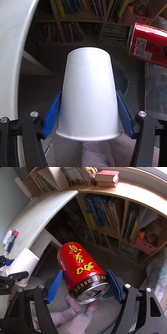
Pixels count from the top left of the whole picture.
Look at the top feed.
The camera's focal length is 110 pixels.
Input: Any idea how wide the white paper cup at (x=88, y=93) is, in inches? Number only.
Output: 2.0
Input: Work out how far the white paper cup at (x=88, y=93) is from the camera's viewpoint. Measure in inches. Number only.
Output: 3.4
